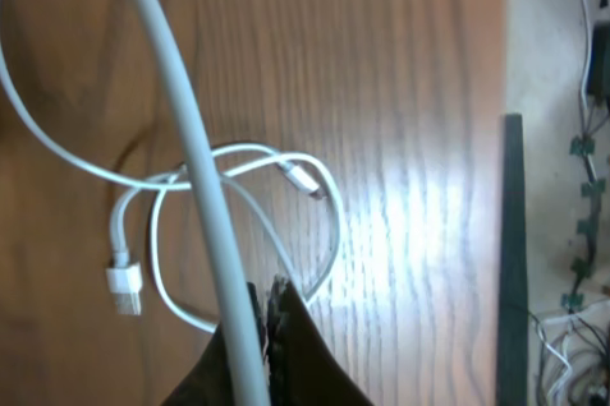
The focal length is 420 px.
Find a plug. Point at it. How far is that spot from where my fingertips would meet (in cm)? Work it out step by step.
Where the fingertips would meet: at (256, 326), depth: about 9.5 cm
Plug: at (125, 282), depth: about 21.5 cm
Forward = object depth - fingertip depth = 21.5 - 9.5 = 12.0 cm
Right of the fingertips: about -6.8 cm
Down from the fingertips: about 2.2 cm
Total distance = sqrt(forward^2 + right^2 + down^2) = sqrt(12.0^2 + (-6.8)^2 + 2.2^2) = 14.0 cm
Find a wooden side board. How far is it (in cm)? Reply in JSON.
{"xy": [342, 37], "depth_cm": 21.8}
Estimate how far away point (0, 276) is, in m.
0.20
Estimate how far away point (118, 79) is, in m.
0.20
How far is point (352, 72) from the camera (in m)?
0.22
